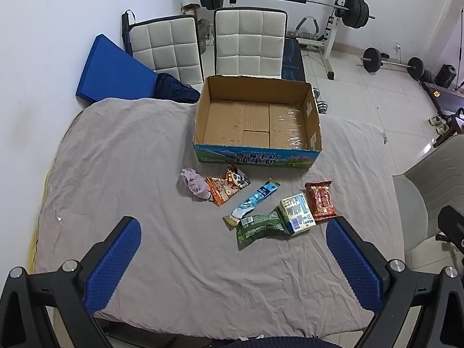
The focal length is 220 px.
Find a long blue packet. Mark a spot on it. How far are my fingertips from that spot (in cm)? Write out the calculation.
Where the fingertips would meet: pixel (232, 209), depth ≈ 13.1 cm
Long blue packet: pixel (253, 201), depth ≈ 58.7 cm
Ahead = object depth - fingertip depth = 58.7 - 13.1 = 45.6 cm
Right of the fingertips ≈ 5.5 cm
Down from the fingertips ≈ 10.1 cm
Straight-line distance = √(ahead² + right² + down²) = √(45.6² + 5.5² + 10.1²) = 47.0 cm
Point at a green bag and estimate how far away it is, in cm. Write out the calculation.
Pixel: (259, 229)
Opposite edges: (236, 235), (285, 219)
Apparent size = √((285 - 236)² + (235 - 219)²) = 52 px
True size ≈ 13.2 cm
Depth = focal length × true size / apparent size = 220 × 13.2 / 52 = 55.8 cm
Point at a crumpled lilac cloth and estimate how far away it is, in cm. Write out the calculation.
Pixel: (192, 182)
Opposite edges: (185, 168), (208, 199)
Apparent size = √((208 - 185)² + (199 - 168)²) = 39 px
True size ≈ 10.5 cm
Depth = focal length × true size / apparent size = 220 × 10.5 / 39 = 59.2 cm
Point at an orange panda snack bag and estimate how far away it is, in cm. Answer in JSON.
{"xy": [228, 185], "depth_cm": 59.9}
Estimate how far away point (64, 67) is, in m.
0.63
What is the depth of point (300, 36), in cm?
212.5
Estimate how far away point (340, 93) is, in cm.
187.6
